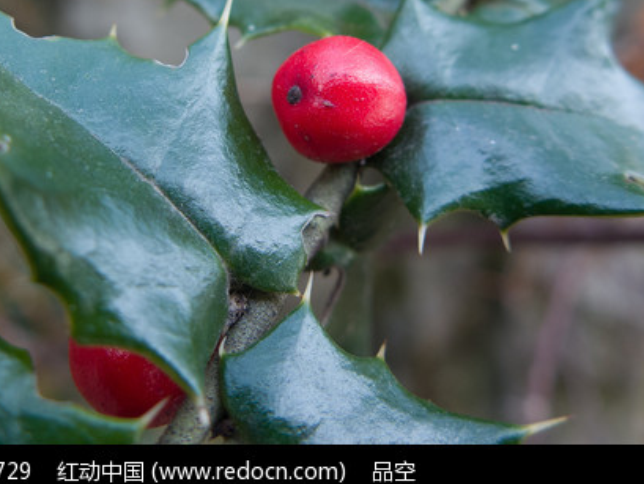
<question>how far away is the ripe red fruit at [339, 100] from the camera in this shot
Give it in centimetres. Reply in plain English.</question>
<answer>Seen from the camera, the ripe red fruit at [339, 100] lies at a depth of 6.6 cm.</answer>
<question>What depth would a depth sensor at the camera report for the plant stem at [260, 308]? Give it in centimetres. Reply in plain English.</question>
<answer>Looking through the camera, the plant stem at [260, 308] is about 6.3 cm away.</answer>
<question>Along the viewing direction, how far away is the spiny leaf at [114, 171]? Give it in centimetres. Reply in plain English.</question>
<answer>The depth of the spiny leaf at [114, 171] is 5.8 cm.</answer>
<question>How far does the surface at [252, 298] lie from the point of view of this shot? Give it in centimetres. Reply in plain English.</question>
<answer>The photo places the surface at [252, 298] at a depth of 6.4 cm.</answer>
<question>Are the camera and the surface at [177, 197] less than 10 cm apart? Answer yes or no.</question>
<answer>Yes.</answer>
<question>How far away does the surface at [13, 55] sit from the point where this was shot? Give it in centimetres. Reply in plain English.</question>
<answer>The depth of the surface at [13, 55] is 6.2 cm.</answer>
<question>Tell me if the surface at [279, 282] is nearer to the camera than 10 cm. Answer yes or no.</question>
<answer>Yes.</answer>
